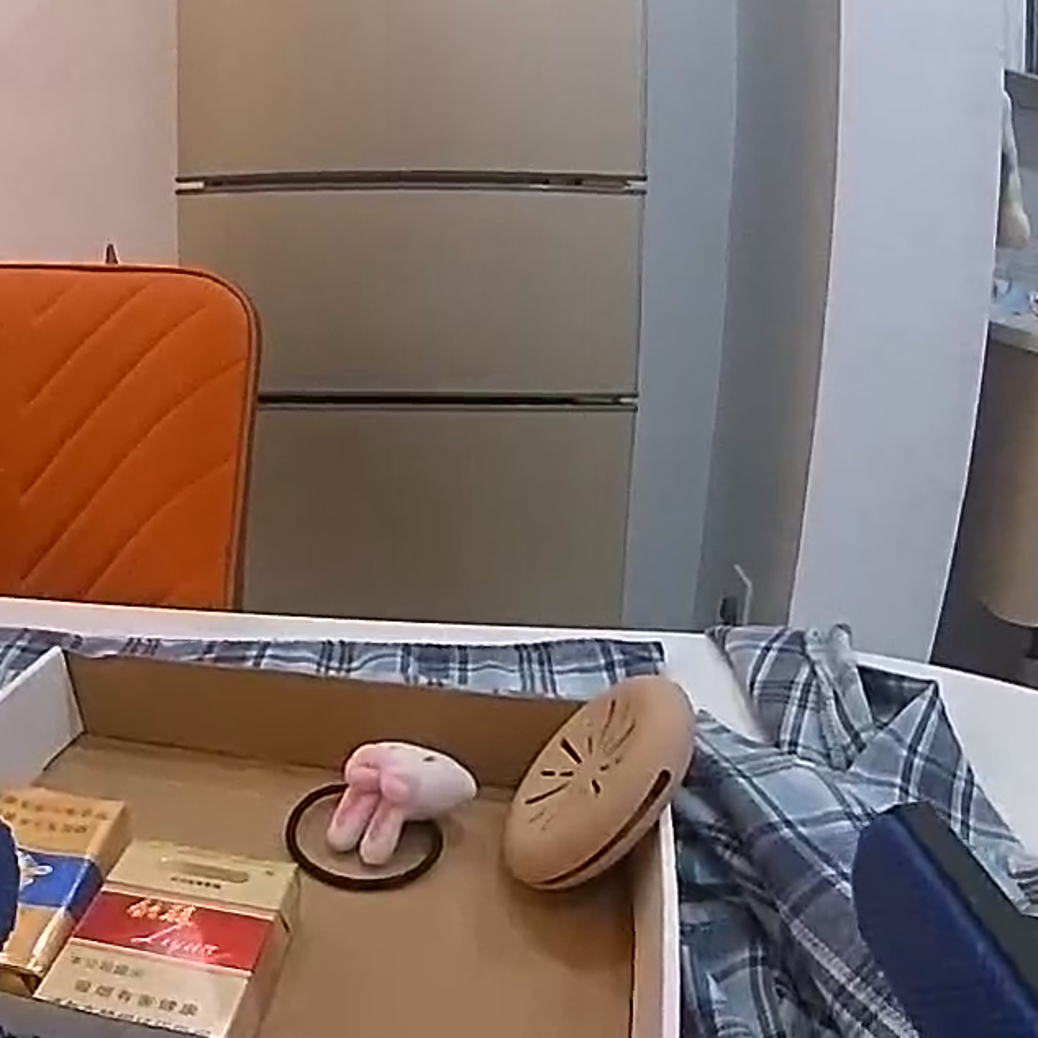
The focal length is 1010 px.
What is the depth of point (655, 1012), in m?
0.227
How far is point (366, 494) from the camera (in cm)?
116.2
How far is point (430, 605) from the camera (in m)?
1.204
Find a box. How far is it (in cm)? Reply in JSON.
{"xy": [459, 1019], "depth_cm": 26.6}
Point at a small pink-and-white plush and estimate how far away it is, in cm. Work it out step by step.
Position in the image: (397, 783)
Opposite edges: (381, 865), (421, 747)
Apparent span = √((421 − 381)² + (865 − 747)²) = 125 px
Real span ≈ 4.4 cm
Distance from the camera = focal length × real span ÷ apparent span = 1010 × 4.4 ÷ 125 = 35.6 cm
